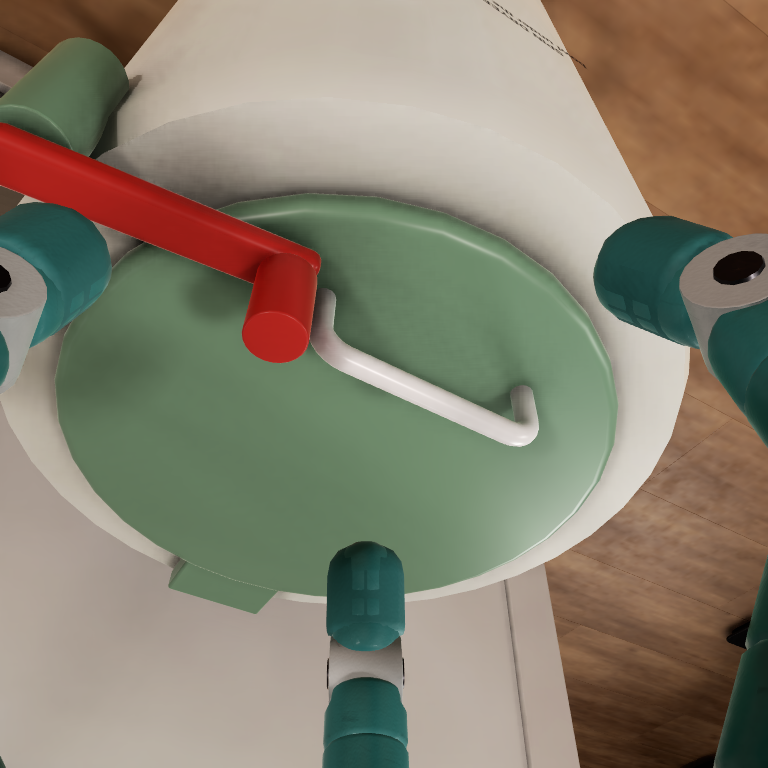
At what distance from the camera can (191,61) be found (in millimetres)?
282

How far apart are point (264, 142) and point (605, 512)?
27.5 cm

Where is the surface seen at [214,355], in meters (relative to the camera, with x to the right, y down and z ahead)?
(-0.073, -0.012, 0.309)

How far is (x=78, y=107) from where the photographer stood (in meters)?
0.249

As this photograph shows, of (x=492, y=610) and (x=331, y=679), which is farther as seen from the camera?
(x=492, y=610)

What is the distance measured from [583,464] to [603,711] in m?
2.025

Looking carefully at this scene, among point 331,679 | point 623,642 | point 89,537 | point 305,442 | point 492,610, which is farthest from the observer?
point 623,642

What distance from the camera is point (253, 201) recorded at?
0.883 ft

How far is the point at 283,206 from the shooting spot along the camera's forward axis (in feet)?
0.867

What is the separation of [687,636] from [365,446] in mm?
1732

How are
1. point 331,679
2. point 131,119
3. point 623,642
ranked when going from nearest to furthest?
point 331,679
point 131,119
point 623,642

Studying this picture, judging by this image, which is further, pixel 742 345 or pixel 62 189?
pixel 62 189

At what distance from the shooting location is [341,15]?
0.297 meters

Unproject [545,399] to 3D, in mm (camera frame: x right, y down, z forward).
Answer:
(73, 7, 324)

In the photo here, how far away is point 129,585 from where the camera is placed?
529 millimetres

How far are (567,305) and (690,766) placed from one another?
2.606 m

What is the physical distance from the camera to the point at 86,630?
0.492 metres

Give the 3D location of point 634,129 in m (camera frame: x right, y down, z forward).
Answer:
(0.319, -0.324, 0.915)

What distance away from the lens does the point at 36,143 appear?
0.230 metres

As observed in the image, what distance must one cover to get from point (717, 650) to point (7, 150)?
201.7 cm

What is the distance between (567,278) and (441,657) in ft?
1.457

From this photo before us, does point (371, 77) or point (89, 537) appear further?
point (89, 537)

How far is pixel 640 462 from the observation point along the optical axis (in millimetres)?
378
